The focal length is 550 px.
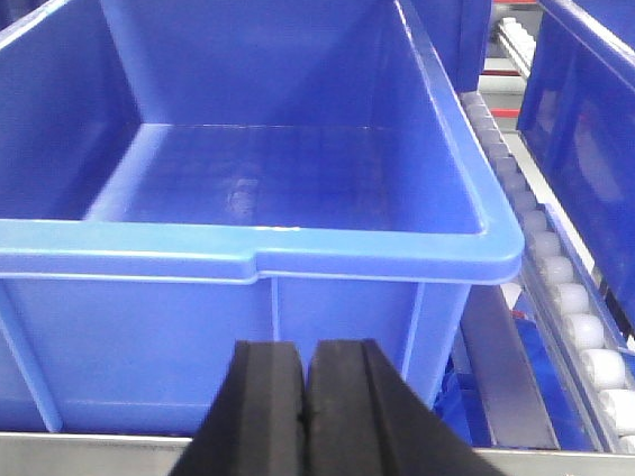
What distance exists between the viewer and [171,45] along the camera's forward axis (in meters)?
0.636

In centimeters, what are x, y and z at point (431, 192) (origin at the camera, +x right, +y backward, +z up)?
(7.2, -35.7, 2.9)

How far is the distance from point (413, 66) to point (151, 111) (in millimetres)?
376

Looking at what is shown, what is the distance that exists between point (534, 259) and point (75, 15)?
0.506 metres

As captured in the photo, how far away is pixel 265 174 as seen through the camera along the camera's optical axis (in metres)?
0.604

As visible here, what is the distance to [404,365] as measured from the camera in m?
0.290

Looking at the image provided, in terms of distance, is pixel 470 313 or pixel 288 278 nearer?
pixel 288 278

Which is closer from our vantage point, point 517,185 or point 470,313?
point 470,313

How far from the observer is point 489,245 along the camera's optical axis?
0.244 meters

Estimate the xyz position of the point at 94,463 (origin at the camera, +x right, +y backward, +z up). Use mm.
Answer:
(-133, -334, -135)

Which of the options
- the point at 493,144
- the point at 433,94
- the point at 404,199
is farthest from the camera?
the point at 493,144

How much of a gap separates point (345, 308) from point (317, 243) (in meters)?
0.042

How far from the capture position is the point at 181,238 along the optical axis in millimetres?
240

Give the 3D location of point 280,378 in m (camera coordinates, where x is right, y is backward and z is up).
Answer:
(-0.006, -0.096, -0.024)

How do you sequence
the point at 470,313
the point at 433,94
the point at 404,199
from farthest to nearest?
the point at 404,199
the point at 470,313
the point at 433,94

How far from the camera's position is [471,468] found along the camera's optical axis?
7.3cm

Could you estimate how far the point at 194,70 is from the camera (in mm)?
651

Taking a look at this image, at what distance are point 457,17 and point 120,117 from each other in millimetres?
419

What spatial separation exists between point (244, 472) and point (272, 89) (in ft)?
2.055

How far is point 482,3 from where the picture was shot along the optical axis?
25.92 inches

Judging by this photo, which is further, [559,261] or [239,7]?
[239,7]

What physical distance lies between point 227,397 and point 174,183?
52.3 centimetres

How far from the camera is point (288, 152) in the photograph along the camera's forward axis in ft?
2.110
